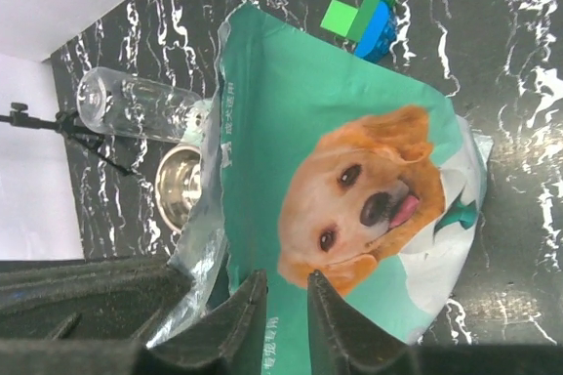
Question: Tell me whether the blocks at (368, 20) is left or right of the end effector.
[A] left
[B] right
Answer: B

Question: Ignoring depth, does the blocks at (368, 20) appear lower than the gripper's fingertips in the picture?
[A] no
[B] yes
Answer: A

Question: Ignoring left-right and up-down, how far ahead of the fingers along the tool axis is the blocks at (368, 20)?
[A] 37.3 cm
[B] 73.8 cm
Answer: A

